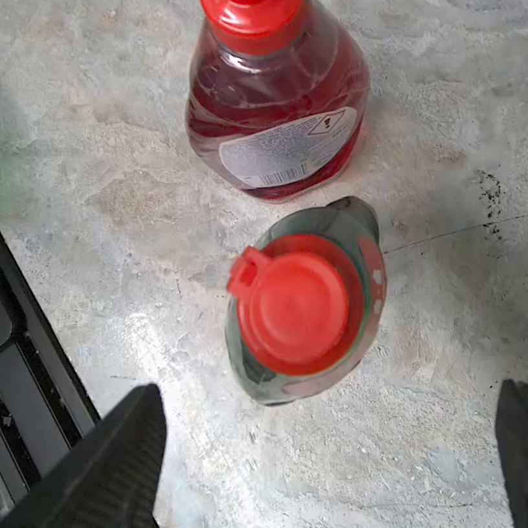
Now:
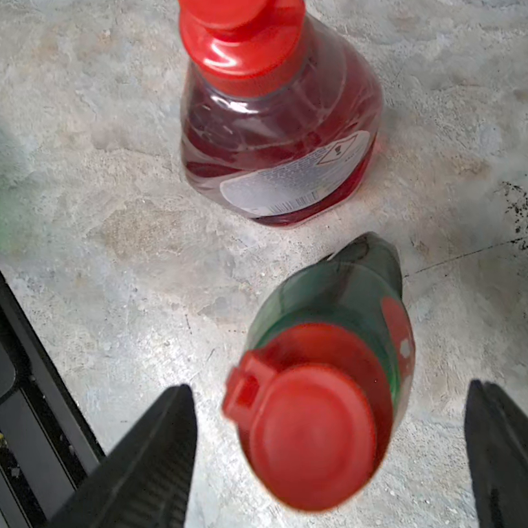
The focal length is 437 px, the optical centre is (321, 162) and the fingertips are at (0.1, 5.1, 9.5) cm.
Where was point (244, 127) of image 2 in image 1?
[247, 84]
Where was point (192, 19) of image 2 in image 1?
out of view
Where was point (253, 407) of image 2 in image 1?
[253, 284]
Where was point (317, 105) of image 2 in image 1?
[311, 72]
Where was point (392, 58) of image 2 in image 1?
[381, 52]
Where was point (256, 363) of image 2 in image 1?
[253, 254]
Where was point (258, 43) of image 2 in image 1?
[265, 7]
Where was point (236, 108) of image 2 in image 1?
[241, 66]
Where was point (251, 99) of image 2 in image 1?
[255, 58]
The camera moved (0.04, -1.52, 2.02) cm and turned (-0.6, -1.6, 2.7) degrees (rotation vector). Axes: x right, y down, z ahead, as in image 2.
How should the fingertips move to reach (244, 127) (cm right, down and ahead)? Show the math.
In image 1: (247, 84)
Lens distortion: small, but non-square pixels can throw off triangulation
Estimated depth ≈ 12.4 cm
Right of the camera = (x - centre x) × depth / focal length = (244 - 321) × 12.4 / 437 = -2.2 cm
Down from the camera = (y - centre y) × depth / focal length = (127 - 162) × 12.4 / 437 = -1.0 cm
Offset = (right, down, depth) - fingertips = (-2.2, -1.0, 12.4) - (0.1, 5.1, 9.5) = (-2.3, -6.1, 2.9) cm
Between the fingers? no
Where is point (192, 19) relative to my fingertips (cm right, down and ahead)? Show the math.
In image 1: out of view, so can't triangulate
Estimated depth ≈ 9.5 cm
Right of the camera ≈ -2.8 cm
Down from the camera ≈ -2.9 cm
Offset = (right, down, depth) - fingertips = (-2.8, -2.9, 9.5) - (0.1, 5.1, 9.5) = (-2.9, -8.0, 0.0) cm
Between the fingers? no
